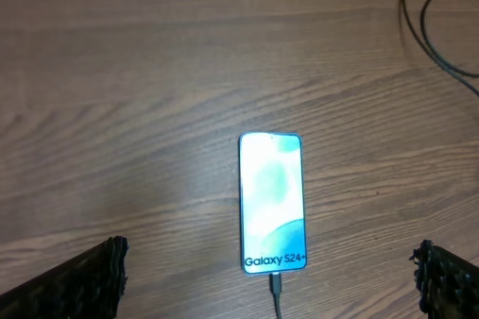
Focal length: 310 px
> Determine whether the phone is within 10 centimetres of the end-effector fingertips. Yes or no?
No.
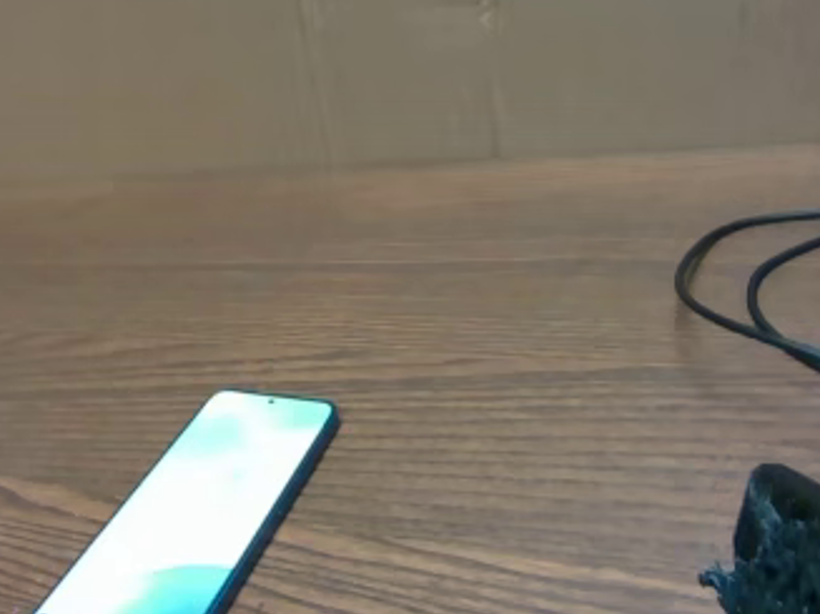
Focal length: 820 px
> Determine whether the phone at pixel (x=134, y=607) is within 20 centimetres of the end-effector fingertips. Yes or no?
No.
